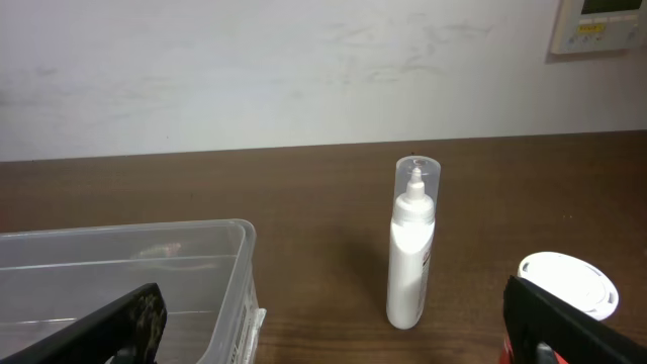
| depth at the spot at pixel column 215, row 348 | 6.8 inches |
| nearer to lens (the spot at pixel column 365, row 55 / the spot at pixel column 569, row 342) | The spot at pixel column 569, row 342 |
| the spot at pixel column 141, row 201 z-depth | 19.7 inches |
| the spot at pixel column 449, row 28 distance from lens | 20.6 inches |
| Euclidean distance the spot at pixel column 141, row 201 to the spot at pixel column 365, row 55 | 16.9 inches |
